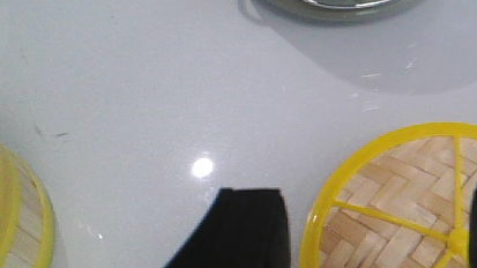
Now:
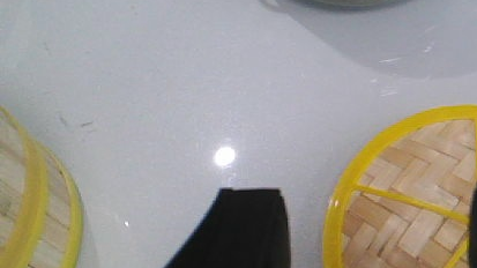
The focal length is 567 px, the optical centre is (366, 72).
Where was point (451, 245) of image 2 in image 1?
[428, 263]
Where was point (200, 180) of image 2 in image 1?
[177, 193]
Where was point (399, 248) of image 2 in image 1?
[376, 266]
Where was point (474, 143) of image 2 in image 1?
[453, 161]
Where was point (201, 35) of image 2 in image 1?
[182, 46]
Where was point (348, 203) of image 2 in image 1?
[326, 220]
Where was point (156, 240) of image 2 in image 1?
[130, 255]
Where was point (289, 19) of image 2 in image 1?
[271, 32]
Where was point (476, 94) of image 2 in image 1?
[456, 111]
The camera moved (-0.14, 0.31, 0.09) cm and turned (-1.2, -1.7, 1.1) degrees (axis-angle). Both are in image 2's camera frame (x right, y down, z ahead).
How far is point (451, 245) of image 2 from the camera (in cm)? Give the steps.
Match in image 1: (428, 263)
Lens distortion: small
Corrected for the turn = (428, 263) rotated by (1.2, 1.7, -1.1) degrees = (448, 249)
Shift in y = 249 - 245 = 4 px, too small to triangulate
Estimated depth ≈ 38.7 cm
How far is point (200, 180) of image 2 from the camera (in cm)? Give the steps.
Match in image 1: (177, 193)
Lens distortion: small
Corrected for the turn = (177, 193) rotated by (1.2, 1.7, -1.1) degrees = (198, 183)
Shift in y = 183 - 180 = 3 px, too small to triangulate
Estimated depth ≈ 46.4 cm
